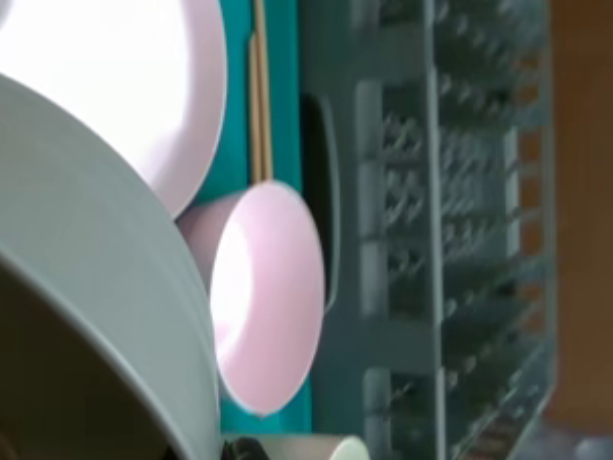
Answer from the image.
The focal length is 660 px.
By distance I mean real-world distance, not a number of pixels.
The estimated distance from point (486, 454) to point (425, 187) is 316 mm.
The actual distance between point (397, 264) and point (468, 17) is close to 397 mm.
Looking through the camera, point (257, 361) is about 376 mm away.
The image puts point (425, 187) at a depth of 430 mm.
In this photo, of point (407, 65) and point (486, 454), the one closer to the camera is point (407, 65).
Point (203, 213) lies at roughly 329 mm from the camera.
